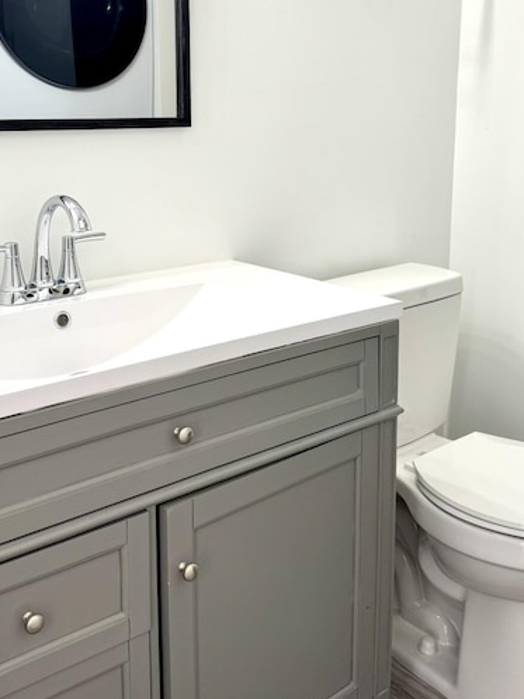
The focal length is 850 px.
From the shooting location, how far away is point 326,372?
4.67 feet

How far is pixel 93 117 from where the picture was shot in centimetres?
155

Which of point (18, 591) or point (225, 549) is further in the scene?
point (225, 549)

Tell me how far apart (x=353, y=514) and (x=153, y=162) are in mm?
768

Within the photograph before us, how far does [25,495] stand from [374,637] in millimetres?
825

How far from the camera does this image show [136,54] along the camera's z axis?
1.58 metres

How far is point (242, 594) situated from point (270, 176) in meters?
0.91

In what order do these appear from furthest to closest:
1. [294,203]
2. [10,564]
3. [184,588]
[294,203] > [184,588] > [10,564]

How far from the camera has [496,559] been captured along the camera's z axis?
1.67 meters

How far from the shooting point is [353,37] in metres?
1.96

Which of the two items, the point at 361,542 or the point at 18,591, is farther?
the point at 361,542

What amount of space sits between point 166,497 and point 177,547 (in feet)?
0.27

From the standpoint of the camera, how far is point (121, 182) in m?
1.63

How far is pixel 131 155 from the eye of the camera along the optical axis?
1634 millimetres

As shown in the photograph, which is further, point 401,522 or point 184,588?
point 401,522

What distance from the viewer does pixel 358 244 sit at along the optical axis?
2110mm

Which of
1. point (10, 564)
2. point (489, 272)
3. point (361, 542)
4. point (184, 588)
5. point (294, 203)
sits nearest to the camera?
point (10, 564)

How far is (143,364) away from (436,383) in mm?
1045

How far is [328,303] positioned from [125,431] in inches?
18.4

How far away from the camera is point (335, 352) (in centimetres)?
143

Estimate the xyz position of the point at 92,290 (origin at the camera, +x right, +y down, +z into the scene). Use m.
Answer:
(-0.31, -0.11, 1.54)

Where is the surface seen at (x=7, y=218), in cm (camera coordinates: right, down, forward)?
(-45, -23, 149)

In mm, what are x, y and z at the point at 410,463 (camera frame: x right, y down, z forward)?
(329, 248, 1933)
